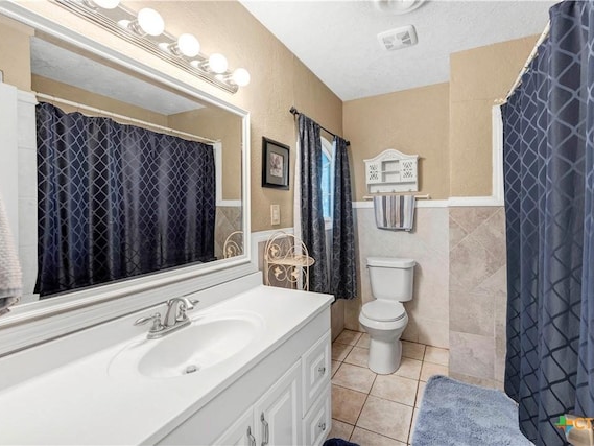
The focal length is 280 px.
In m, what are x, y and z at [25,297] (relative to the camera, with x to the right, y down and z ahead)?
(-0.74, 0.20, 0.80)

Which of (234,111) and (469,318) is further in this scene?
(469,318)

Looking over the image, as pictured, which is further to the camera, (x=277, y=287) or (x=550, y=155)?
(x=277, y=287)

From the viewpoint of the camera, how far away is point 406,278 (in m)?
2.31

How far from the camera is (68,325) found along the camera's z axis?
0.85 metres

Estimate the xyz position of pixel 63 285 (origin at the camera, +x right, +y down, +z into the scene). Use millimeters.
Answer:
(-711, 191, 878)

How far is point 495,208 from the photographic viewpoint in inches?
70.1

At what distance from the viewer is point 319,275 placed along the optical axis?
203 cm

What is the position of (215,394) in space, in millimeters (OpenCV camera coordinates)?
(-201, 427, 699)

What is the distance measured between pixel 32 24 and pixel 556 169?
5.22ft

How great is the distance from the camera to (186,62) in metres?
1.22

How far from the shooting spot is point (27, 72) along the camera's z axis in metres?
0.82

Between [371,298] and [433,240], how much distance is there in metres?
0.80

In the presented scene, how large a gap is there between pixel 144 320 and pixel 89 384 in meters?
0.26

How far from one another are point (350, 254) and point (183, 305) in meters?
1.70

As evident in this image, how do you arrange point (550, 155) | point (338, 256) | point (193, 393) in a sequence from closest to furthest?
point (193, 393) < point (550, 155) < point (338, 256)

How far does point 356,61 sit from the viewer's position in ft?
6.59

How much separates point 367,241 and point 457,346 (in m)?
1.12

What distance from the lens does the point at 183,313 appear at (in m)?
1.08

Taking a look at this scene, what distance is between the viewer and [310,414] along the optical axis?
1.19m

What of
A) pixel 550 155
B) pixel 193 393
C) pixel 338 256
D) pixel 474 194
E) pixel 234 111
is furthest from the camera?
pixel 338 256

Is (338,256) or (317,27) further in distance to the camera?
(338,256)

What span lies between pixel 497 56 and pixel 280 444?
8.10 feet
